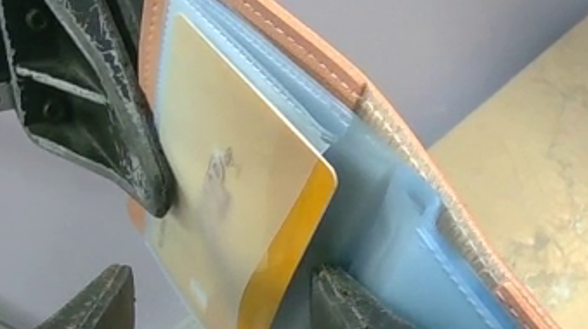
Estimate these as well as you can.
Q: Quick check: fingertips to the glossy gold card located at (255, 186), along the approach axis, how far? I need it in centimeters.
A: It's 1.1 centimetres.
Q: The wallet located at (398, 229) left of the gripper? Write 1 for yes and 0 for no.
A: 0
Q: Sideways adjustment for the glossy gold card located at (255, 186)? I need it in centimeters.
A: 0.7 centimetres right to line up with the glossy gold card located at (255, 186).
